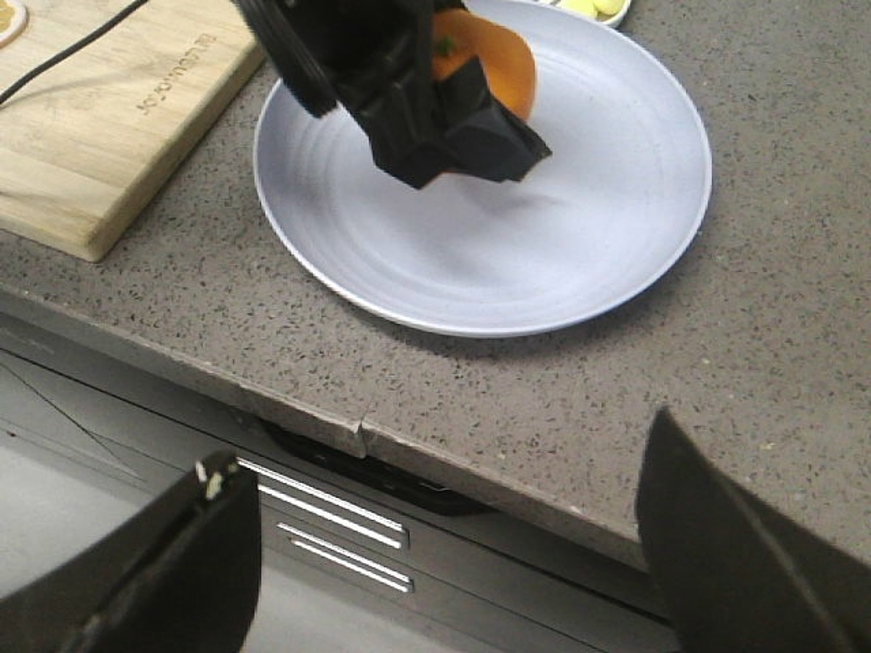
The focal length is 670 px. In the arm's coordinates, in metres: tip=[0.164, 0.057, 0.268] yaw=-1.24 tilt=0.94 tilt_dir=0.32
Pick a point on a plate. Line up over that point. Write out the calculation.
Plate: at (470, 257)
Where the gripper would land: (446, 635)
Error right in the image ≈ 0.017 m
Error up in the image ≈ 0.169 m
Image right, in the arm's axes = (cos(yaw), sin(yaw)) = (cos(-1.24), sin(-1.24)) = (0.325, -0.946)
Image up, in the arm's axes = (-sin(yaw), cos(yaw)) = (0.946, 0.325)
Move = error right * image right + error up * image up = 0.017 * (0.325, -0.946) + 0.169 * (0.946, 0.325) = (0.165, 0.039) m
New position = tip + move = (0.164, 0.057) + (0.165, 0.039) = (0.329, 0.096) m
Distance to move = sqrt(0.165^2 + 0.039^2) = 0.170 m
Lined up to begin with (within 0.02 m)? 0.170 >= 0.02, so no
